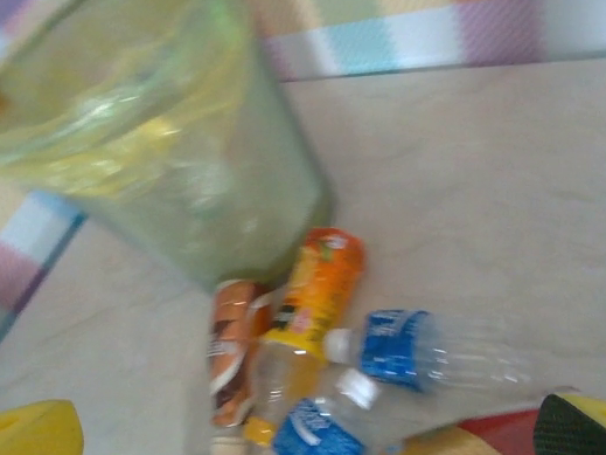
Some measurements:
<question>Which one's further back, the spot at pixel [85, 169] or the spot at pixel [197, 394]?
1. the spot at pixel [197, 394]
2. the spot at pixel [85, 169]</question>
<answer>1.</answer>
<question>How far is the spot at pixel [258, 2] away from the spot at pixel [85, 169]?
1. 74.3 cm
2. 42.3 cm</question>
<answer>2.</answer>
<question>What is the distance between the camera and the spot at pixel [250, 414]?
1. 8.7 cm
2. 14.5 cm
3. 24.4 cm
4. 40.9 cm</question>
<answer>4.</answer>
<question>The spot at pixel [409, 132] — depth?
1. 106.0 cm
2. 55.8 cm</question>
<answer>2.</answer>
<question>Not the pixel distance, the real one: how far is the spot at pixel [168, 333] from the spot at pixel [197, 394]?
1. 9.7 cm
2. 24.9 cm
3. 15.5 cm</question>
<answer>1.</answer>
